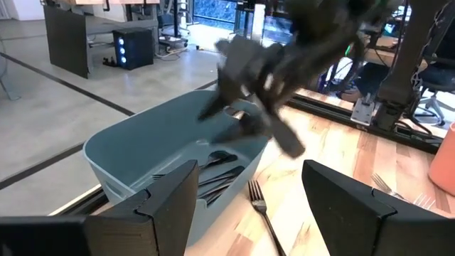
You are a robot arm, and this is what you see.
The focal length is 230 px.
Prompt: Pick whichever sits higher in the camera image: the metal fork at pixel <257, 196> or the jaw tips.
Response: The jaw tips.

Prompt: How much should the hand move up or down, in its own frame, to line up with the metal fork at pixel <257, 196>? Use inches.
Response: Down: 7.3 inches.

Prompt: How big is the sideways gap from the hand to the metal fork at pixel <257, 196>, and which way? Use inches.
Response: Right: 1.4 inches.

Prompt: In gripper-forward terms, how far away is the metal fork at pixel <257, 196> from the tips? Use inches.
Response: Approx. 9.3 inches.

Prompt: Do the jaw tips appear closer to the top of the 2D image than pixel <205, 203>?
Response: Yes.

